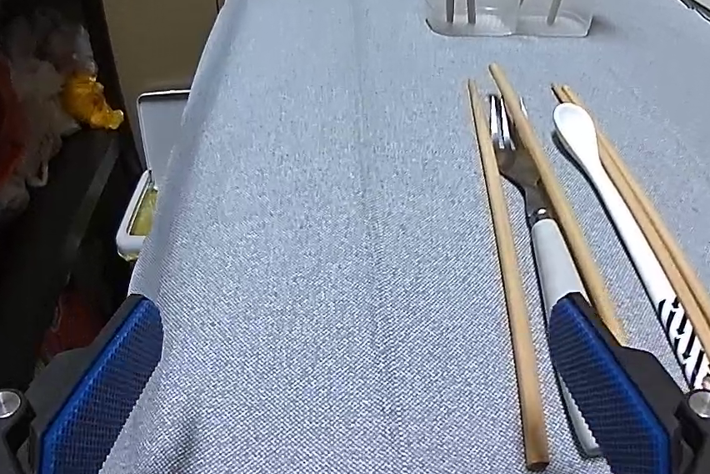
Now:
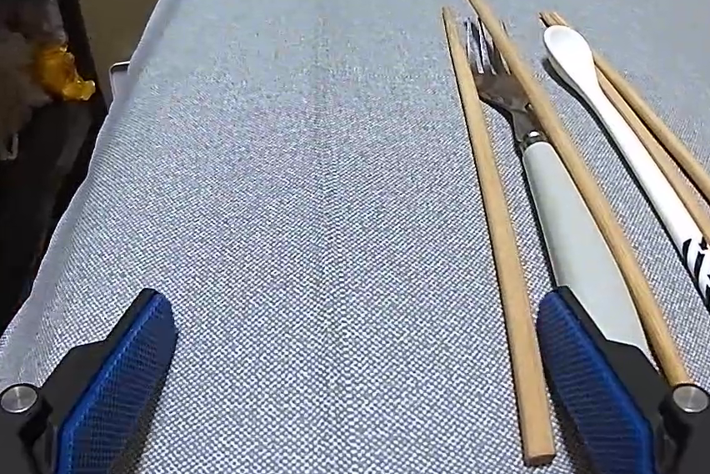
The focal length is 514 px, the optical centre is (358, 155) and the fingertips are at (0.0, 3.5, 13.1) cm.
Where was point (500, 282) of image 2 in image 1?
[512, 333]
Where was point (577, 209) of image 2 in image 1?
[571, 278]
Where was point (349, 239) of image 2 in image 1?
[395, 300]
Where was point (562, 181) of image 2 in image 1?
[561, 255]
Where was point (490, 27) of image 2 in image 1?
[509, 103]
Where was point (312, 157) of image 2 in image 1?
[362, 228]
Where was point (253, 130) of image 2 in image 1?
[310, 201]
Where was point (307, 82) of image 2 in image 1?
[351, 156]
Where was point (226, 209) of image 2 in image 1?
[290, 269]
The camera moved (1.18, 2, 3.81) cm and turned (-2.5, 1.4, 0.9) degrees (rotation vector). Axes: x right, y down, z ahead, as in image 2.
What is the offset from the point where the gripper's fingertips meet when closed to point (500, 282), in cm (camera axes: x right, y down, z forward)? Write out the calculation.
Same point in image 1: (512, 333)
Lens distortion: too large to triangulate
Depth by eye ≈ 12.7 cm
Right of the camera ≈ 3.7 cm
Down from the camera ≈ 3.3 cm
From the fingertips = (right, down, depth) - fingertips = (3.7, 3.3, 12.7) - (0.0, 3.5, 13.1) = (3.7, -0.2, -0.4) cm
If I closed now, would that point be between the fingertips? maybe
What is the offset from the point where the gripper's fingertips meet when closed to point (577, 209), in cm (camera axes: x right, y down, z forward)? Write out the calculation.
Same point in image 1: (571, 278)
Lens distortion: too large to triangulate
Depth by eye ≈ 13.8 cm
Right of the camera ≈ 6.3 cm
Down from the camera ≈ 1.5 cm
From the fingertips = (right, down, depth) - fingertips = (6.3, 1.5, 13.8) - (0.0, 3.5, 13.1) = (6.3, -2.0, 0.7) cm
If I closed now, would that point be between the fingertips? no
